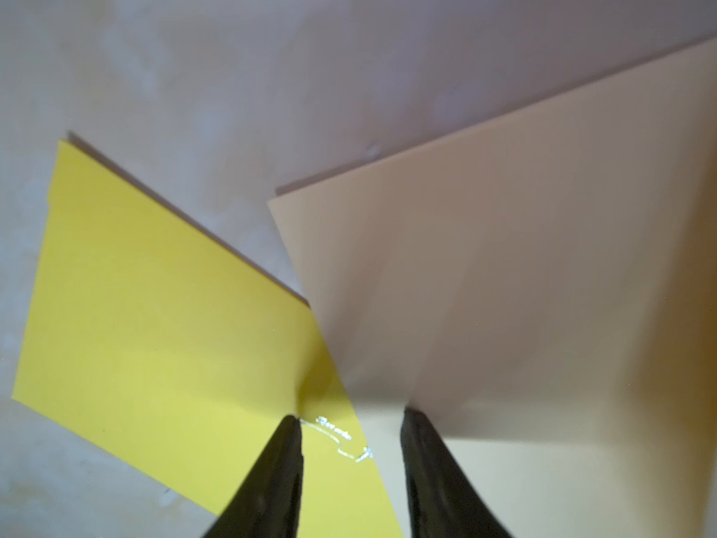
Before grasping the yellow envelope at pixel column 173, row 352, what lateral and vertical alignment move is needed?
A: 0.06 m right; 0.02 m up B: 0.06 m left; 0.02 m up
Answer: B
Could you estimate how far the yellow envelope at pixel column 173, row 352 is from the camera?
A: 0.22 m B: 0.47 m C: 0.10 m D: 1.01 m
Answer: C
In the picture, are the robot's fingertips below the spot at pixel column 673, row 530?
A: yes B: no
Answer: B
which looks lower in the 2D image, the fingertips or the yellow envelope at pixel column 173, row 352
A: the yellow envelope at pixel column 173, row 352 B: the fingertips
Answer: B
